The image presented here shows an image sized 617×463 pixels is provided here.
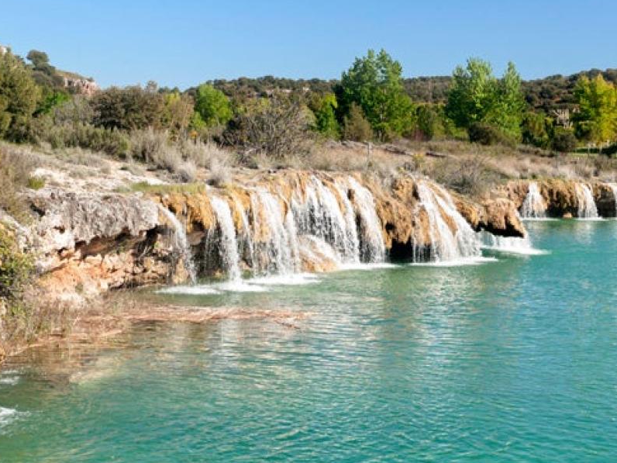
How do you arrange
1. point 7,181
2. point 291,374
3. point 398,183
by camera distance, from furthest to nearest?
1. point 398,183
2. point 7,181
3. point 291,374

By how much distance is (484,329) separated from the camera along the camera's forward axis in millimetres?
16814

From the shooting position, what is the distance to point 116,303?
18.2 meters

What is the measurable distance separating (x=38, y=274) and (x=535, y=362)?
917cm

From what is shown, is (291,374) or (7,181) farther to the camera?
(7,181)

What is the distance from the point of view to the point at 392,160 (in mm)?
48909

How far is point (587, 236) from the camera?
39.9 metres

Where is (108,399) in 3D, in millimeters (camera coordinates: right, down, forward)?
(-2746, 2307, 11471)

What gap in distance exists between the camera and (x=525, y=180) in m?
54.2

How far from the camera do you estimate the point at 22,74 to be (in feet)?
92.0

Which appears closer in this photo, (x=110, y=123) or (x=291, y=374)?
(x=291, y=374)

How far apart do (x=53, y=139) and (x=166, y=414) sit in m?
18.2

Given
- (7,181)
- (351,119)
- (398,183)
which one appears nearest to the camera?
(7,181)

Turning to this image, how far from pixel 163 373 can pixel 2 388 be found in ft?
7.63

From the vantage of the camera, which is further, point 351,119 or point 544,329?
point 351,119

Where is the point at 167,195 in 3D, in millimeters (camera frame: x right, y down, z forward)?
(-3488, -905, 20724)

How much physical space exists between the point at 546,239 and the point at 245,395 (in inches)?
1147

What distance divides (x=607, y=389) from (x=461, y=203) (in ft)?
64.7

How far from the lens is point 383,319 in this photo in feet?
57.8

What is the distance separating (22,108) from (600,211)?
4041 cm

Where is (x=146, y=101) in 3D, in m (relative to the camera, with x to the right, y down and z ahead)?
(-6.28, -5.07, 32.49)

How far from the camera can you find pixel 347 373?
1317cm

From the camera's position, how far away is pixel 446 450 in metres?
9.79
